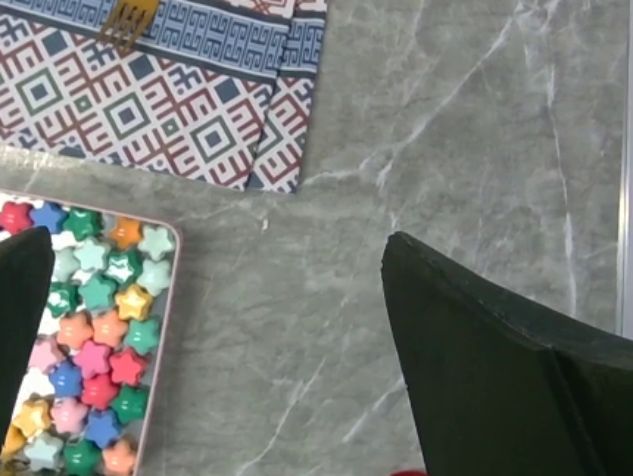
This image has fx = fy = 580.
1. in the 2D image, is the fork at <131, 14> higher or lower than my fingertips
Higher.
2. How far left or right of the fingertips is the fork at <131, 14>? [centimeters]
Left by 6.8 cm.
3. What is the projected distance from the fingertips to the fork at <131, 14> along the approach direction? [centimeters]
26.2 cm.
